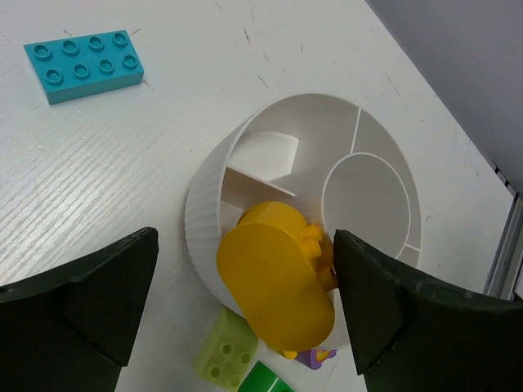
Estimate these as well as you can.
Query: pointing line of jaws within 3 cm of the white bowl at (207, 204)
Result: Yes.
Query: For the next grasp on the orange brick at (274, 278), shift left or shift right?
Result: right
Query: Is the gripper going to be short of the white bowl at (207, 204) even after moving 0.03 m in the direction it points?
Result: No.
